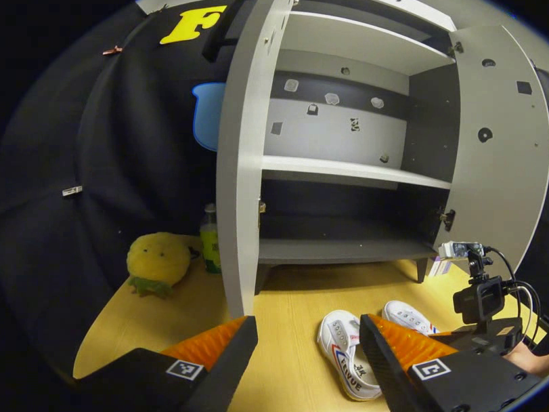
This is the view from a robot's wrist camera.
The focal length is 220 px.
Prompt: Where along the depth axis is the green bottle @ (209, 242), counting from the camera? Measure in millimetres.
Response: 521 millimetres

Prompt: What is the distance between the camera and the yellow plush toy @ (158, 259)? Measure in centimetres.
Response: 43.9 centimetres

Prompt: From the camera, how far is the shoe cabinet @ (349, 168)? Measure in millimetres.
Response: 394 millimetres

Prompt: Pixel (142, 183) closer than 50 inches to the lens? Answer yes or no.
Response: yes

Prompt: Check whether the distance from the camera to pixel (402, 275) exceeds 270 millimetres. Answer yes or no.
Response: yes

